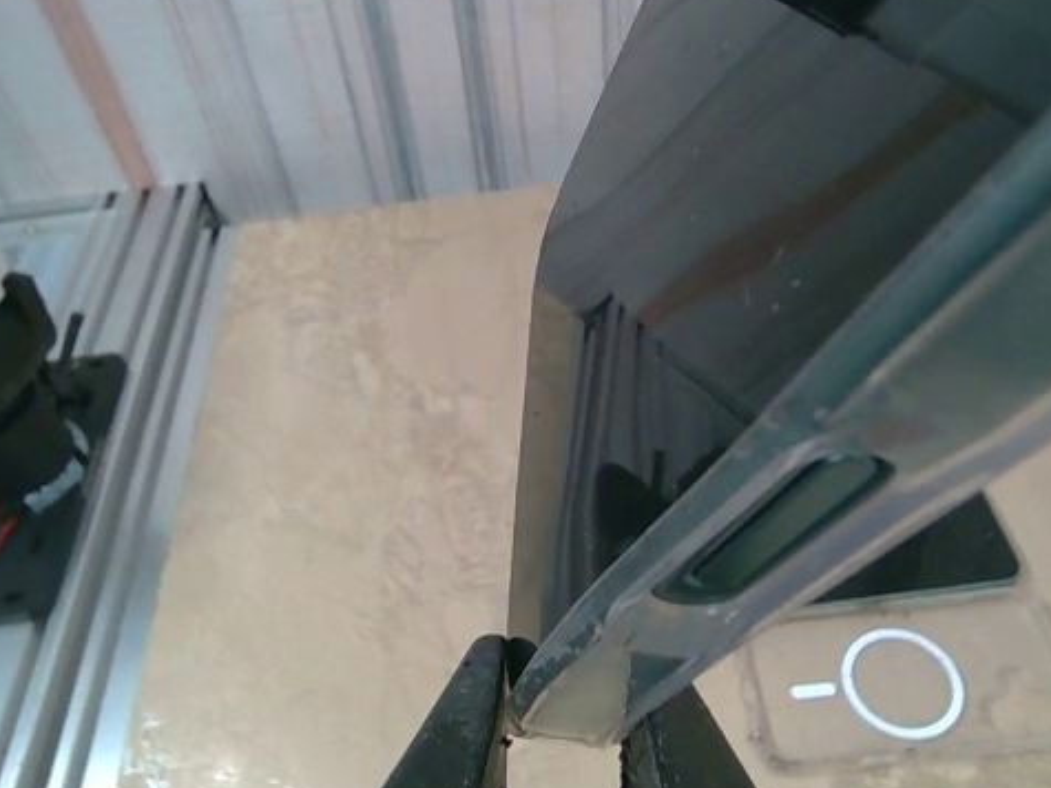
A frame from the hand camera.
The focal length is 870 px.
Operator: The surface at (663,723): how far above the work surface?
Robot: 32.7 cm.
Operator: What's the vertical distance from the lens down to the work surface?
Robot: 40.5 cm.
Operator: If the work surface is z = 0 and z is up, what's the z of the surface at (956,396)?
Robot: 36.4 cm.
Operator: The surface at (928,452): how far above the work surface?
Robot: 35.9 cm.
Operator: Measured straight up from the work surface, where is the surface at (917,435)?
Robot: 36.0 cm.
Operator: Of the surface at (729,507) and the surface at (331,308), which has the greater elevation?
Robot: The surface at (729,507).
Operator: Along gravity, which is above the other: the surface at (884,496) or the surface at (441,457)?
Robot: The surface at (884,496).
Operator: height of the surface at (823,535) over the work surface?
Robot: 35.0 cm.
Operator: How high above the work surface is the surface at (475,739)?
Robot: 33.0 cm.
